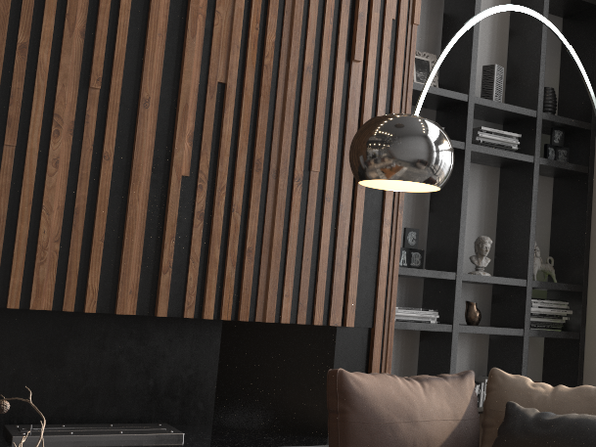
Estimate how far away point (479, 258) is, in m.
5.030
